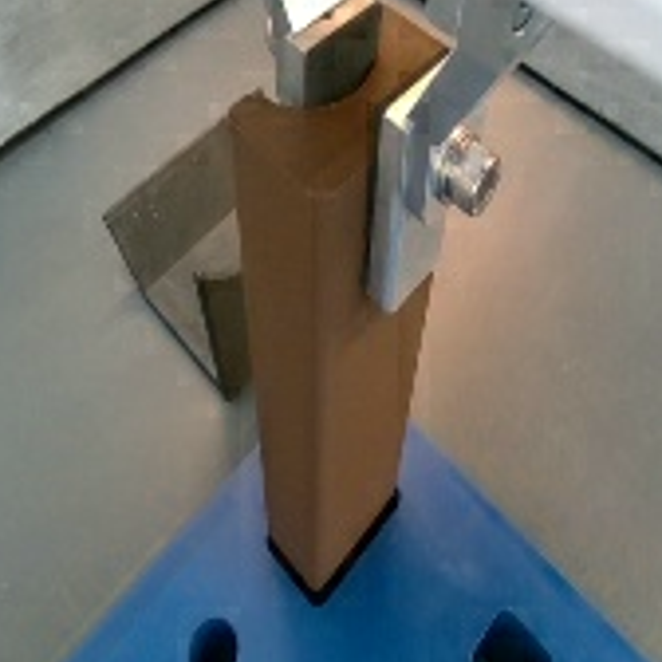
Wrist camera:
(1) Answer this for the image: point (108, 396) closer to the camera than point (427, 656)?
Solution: no
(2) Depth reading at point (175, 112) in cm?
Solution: approx. 45.0 cm
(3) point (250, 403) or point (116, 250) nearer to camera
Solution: point (250, 403)
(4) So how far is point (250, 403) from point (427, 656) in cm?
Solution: approx. 14.8 cm
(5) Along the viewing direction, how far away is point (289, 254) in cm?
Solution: approx. 13.8 cm
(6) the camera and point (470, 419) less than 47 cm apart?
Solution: yes
